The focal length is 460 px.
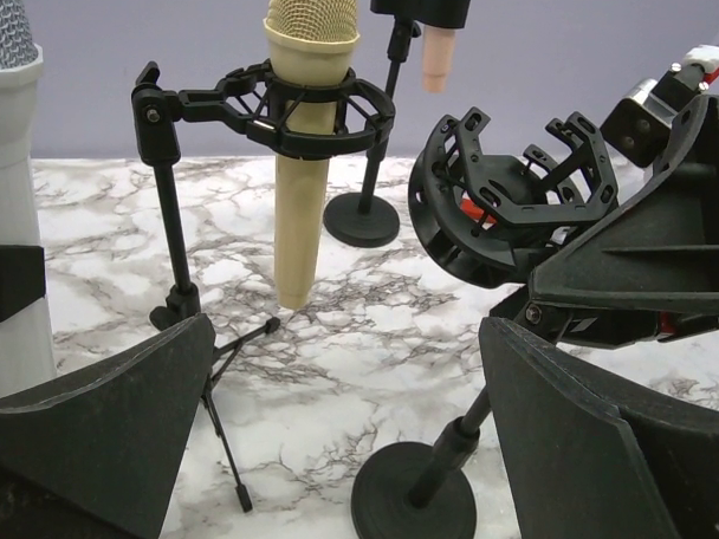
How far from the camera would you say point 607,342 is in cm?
27.0

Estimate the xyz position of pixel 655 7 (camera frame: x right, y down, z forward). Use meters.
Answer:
(0.489, -0.433, 0.749)

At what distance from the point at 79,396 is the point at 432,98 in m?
0.77

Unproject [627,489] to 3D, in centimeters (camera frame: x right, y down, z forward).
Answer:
(3.9, 3.2, 6.7)

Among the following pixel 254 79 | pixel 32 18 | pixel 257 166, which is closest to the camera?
pixel 254 79

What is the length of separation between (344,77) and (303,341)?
1.045ft

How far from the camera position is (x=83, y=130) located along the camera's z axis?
0.66 meters

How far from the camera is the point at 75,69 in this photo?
23.77 inches

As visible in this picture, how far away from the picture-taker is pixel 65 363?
44.8cm

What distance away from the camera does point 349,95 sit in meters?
0.26

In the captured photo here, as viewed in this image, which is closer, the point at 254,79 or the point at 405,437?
the point at 254,79

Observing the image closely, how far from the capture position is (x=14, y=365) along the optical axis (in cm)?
20.1

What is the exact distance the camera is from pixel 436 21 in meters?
0.45

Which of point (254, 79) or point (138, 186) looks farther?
point (138, 186)

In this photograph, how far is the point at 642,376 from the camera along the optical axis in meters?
0.55

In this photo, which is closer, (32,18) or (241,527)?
(241,527)

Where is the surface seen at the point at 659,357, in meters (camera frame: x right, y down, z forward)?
(0.380, 0.111, 0.573)

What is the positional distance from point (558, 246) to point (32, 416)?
8.15 inches

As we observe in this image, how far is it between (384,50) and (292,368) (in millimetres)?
489

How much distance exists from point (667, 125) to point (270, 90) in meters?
0.23

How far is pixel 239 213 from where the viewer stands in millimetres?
645

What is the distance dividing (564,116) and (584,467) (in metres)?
0.92

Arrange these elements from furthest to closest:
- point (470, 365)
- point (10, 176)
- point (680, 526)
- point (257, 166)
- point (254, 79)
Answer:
point (257, 166) > point (470, 365) > point (254, 79) > point (10, 176) > point (680, 526)
